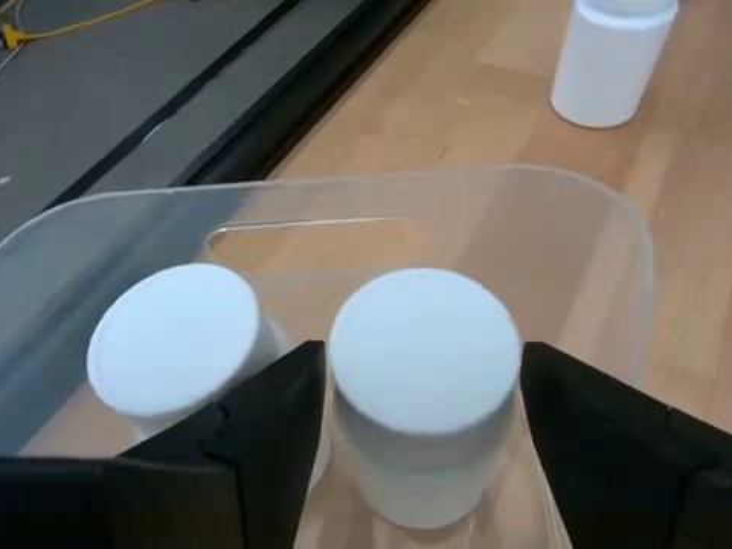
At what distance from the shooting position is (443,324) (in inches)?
3.77

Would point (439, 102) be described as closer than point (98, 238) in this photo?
No

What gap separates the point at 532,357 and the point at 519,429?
0.209 feet

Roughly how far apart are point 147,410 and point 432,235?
0.136 meters

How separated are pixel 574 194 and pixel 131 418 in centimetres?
18.5

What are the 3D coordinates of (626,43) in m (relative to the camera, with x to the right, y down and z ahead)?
(0.103, -0.092, 0.196)

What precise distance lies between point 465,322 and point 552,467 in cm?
3.0

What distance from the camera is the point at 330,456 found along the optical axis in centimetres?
15.0

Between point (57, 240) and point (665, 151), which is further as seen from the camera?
point (665, 151)

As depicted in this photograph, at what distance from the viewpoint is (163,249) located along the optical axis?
0.119 m

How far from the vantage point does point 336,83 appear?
0.256 meters

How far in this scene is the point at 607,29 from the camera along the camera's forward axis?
19.4 cm

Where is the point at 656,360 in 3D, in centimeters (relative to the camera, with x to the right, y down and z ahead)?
(9.5, 2.8, 16.1)

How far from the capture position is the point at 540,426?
0.093 metres

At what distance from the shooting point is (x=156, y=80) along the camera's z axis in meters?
1.758

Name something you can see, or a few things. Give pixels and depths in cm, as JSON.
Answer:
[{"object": "white pill bottle", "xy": [421, 382], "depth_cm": 9.0}]

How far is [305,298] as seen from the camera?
187 mm

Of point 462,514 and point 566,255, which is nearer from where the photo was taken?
point 462,514
